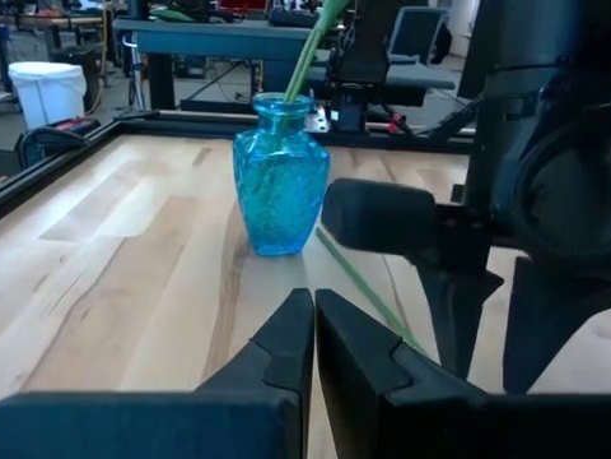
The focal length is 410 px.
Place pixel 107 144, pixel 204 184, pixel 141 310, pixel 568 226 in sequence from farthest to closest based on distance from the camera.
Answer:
1. pixel 107 144
2. pixel 204 184
3. pixel 141 310
4. pixel 568 226

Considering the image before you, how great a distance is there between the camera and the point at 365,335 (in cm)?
7.8

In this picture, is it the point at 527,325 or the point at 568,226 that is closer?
the point at 568,226

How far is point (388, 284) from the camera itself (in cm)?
32.9

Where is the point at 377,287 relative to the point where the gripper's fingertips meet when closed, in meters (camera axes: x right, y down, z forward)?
(0.053, 0.025, 0.215)

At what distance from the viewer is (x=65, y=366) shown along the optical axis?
224mm

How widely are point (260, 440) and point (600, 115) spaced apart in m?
0.175

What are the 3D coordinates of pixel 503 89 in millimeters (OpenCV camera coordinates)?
(84, -60, 182)

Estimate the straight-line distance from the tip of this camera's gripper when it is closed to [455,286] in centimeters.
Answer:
9.7

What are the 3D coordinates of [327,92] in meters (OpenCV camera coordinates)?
(0.033, -0.211, 0.639)

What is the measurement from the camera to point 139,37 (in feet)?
2.993

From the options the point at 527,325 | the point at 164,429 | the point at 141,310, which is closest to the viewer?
the point at 164,429

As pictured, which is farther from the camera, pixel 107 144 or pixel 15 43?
pixel 15 43

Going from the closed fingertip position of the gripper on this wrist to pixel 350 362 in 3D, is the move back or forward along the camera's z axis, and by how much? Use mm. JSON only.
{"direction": "back", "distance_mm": 37}

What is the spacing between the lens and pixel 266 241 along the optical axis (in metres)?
0.328

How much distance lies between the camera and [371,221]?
167 mm

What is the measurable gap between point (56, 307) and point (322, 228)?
0.233m

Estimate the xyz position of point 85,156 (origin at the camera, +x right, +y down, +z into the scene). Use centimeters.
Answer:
(-28.8, -9.6, 51.9)

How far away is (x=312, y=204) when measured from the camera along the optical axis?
12.81 inches

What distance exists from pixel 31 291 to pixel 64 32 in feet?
16.947

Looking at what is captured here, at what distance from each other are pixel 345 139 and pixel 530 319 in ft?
1.568

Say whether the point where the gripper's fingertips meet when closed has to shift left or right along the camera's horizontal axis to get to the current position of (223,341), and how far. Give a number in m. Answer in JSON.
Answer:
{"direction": "left", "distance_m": 0.055}

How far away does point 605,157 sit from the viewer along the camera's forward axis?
148 millimetres

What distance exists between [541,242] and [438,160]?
0.493 m

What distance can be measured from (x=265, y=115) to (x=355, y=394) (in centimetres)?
25.5

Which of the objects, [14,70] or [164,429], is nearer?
[164,429]

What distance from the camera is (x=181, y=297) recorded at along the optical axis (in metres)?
0.290
